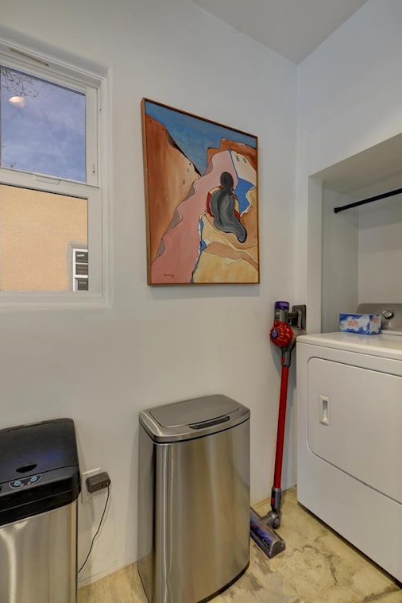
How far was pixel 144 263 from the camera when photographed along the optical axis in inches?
51.2

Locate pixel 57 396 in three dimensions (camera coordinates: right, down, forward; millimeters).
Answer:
(-600, 398, 1121)

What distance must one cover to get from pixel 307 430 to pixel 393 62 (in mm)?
1926

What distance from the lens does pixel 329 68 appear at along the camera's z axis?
5.34 ft

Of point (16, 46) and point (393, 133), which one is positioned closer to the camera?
point (16, 46)

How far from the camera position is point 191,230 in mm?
1390

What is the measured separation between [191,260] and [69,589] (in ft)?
4.15

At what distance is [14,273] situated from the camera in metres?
1.12

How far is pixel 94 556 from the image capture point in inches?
46.5

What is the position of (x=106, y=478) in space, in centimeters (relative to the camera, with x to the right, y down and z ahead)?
(-41, 77, 116)

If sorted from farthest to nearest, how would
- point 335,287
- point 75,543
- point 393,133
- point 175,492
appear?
point 335,287, point 393,133, point 175,492, point 75,543

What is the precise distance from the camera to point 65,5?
1.16 metres

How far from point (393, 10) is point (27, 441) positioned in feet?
8.07

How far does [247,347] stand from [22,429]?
1.15 meters

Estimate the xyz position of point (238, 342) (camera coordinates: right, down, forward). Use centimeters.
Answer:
(22, 24, 158)

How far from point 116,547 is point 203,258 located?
56.6 inches

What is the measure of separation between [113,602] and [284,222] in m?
2.10

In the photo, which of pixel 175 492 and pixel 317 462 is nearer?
pixel 175 492

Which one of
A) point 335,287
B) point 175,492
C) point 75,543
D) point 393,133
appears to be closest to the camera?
point 75,543

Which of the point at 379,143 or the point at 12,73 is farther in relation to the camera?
the point at 379,143

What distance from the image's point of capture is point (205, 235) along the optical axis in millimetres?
1430

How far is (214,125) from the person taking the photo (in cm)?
148

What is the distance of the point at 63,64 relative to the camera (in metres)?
1.19
